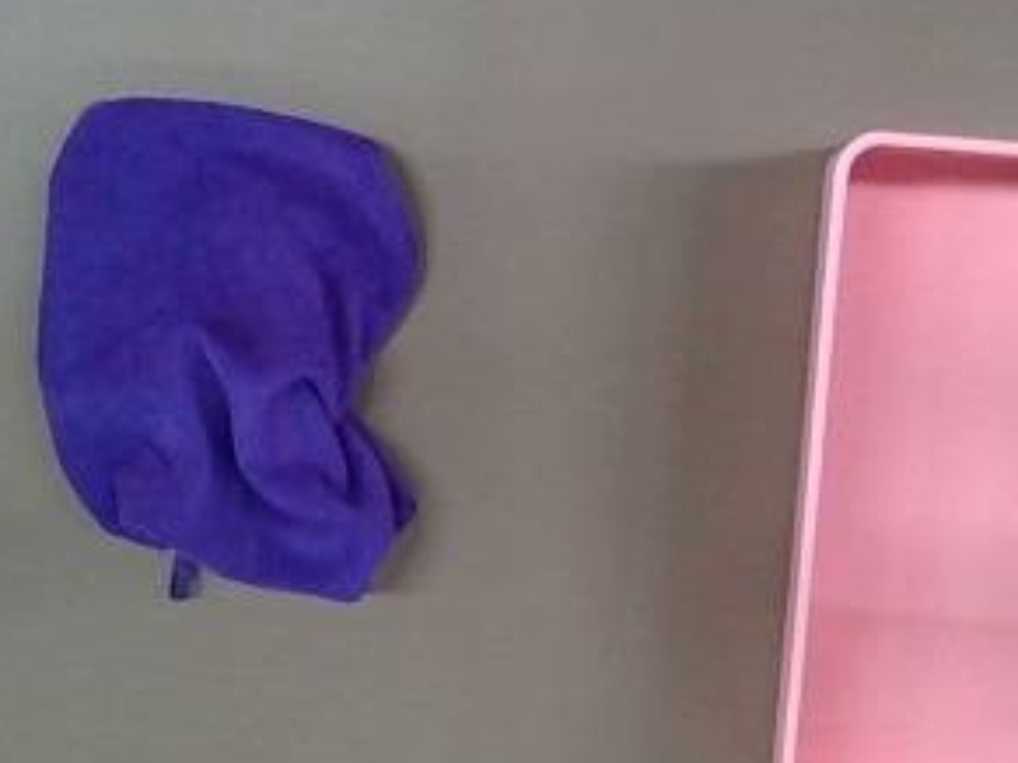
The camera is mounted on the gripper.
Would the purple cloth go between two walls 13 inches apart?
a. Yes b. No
a
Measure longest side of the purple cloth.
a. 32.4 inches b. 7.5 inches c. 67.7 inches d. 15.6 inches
b
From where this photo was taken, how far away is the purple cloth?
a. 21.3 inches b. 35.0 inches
a
